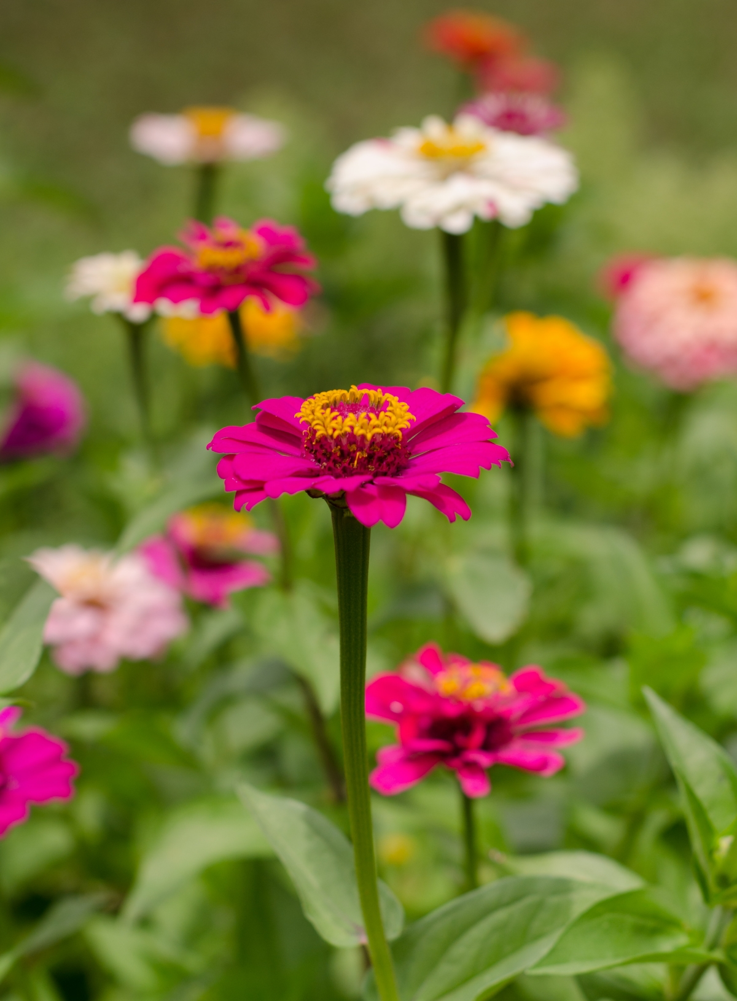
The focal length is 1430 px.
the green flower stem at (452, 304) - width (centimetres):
0.6
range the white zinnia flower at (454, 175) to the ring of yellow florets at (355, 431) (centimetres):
19.0
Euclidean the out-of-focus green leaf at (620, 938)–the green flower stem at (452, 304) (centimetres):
21.5
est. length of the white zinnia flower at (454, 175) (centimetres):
7.8
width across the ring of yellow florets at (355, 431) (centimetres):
2.2
